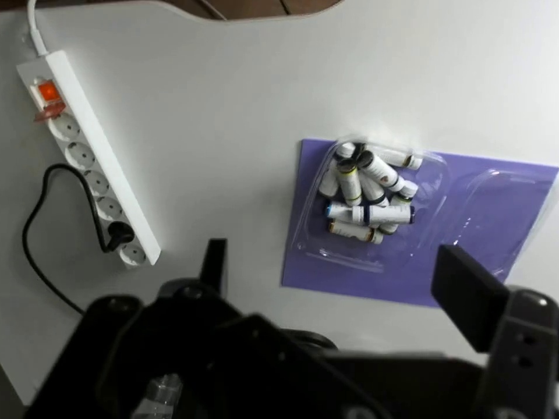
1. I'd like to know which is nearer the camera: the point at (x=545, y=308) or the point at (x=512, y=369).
The point at (x=512, y=369).
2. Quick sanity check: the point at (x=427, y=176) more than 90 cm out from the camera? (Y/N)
N.
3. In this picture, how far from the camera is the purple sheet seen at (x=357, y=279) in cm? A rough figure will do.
69 cm.
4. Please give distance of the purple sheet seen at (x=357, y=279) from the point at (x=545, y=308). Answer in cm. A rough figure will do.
58 cm.
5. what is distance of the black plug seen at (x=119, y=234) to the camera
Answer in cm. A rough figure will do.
61 cm.
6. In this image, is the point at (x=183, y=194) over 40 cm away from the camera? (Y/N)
Y.
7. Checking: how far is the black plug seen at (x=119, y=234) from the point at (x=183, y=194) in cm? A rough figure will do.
11 cm.
